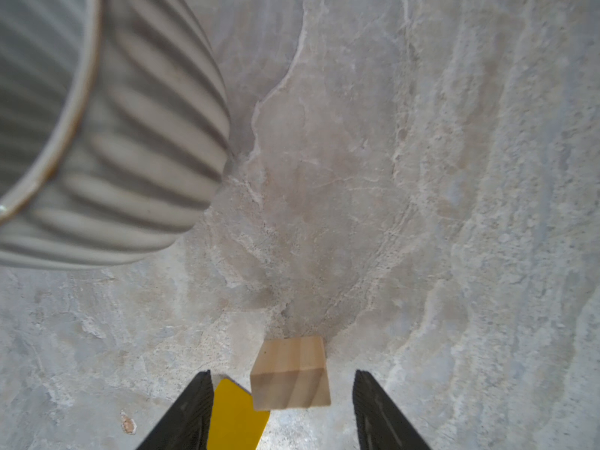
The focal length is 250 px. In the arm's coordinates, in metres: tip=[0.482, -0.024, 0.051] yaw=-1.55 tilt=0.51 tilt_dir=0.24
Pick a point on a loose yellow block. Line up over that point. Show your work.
Loose yellow block: at (236, 416)
Going straight down, the gripper lands at: (278, 384)
Error right in the image ≈ -0.023 m
Error up in the image ≈ -0.027 m
Image right, in the arm's axes = (cos(yaw), sin(yaw)) = (cos(-1.55), sin(-1.55)) = (0.021, -1.000)
Image up, in the arm's axes = (-sin(yaw), cos(yaw)) = (1.000, 0.021)
Move = error right × image right + error up × image up = -0.023 × (0.021, -1.000) + (-0.027) × (1.000, 0.021) = (-0.027, 0.022) m
New position = tip + move = (0.482, -0.024) + (-0.027, 0.022) = (0.455, -0.002) m
Distance to move = √((-0.027)² + 0.022²) = 0.035 m
Lined up already (within 0.02 m)? 0.035 ≥ 0.02, so no
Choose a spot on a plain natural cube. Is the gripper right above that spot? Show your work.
Plain natural cube: at (290, 374)
Going straight down, the gripper lands at: (278, 384)
Error right in the image ≈ 0.005 m
Error up in the image ≈ 0.004 m
Image right, in the arm's axes = (cos(yaw), sin(yaw)) = (cos(-1.55), sin(-1.55)) = (0.021, -1.000)
Image up, in the arm's axes = (-sin(yaw), cos(yaw)) = (1.000, 0.021)
Move = error right × image right + error up × image up = 0.005 × (0.021, -1.000) + 0.004 × (1.000, 0.021) = (0.004, -0.005) m
New position = tip + move = (0.482, -0.024) + (0.004, -0.005) = (0.486, -0.029) m
Distance to move = √(0.004² + (-0.005)²) = 0.006 m
Lined up (within 0.02 m)? 0.006 < 0.02, so yes
